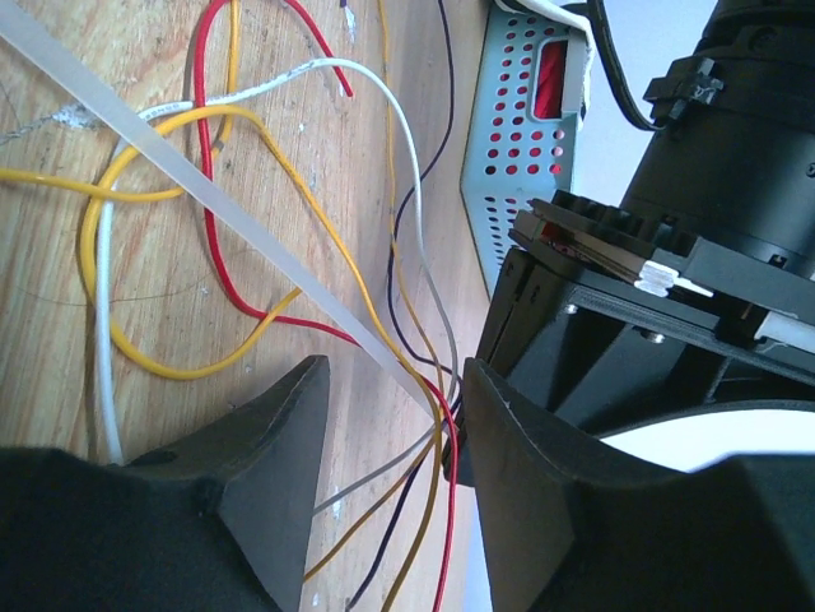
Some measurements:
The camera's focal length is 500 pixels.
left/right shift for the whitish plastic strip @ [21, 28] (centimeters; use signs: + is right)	-5.2
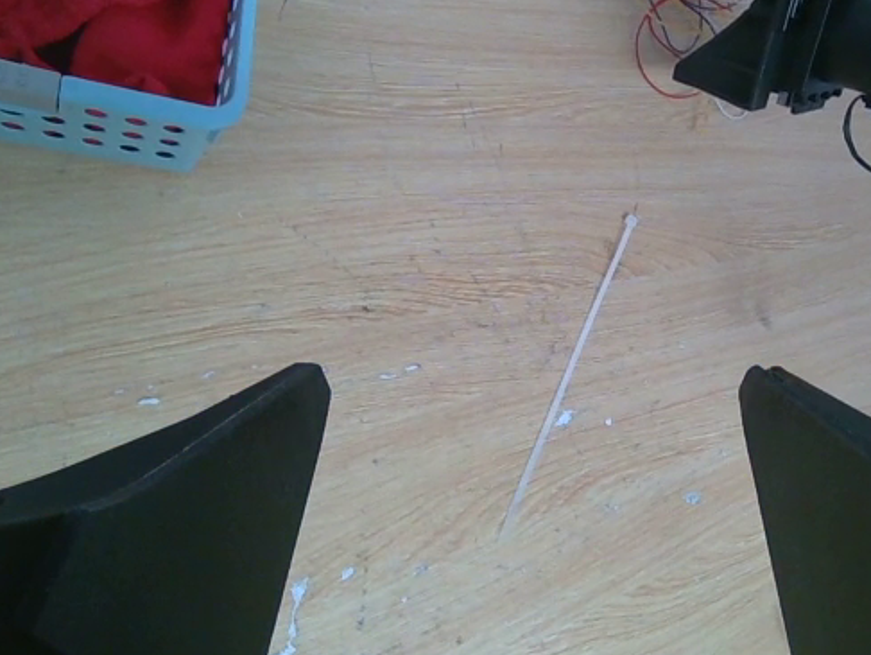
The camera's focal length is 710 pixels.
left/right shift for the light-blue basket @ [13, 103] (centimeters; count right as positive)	-18.4
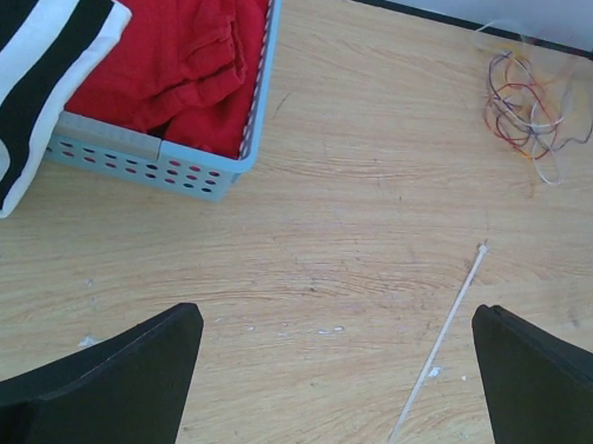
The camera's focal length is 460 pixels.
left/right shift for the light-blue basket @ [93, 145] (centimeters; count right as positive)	-16.1
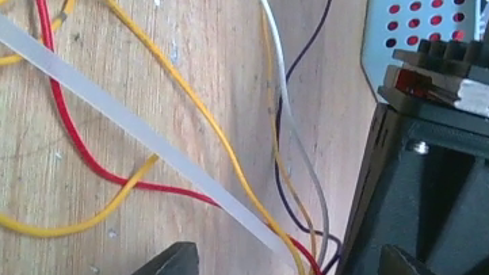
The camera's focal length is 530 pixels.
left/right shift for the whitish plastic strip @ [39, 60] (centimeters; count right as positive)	-5.6
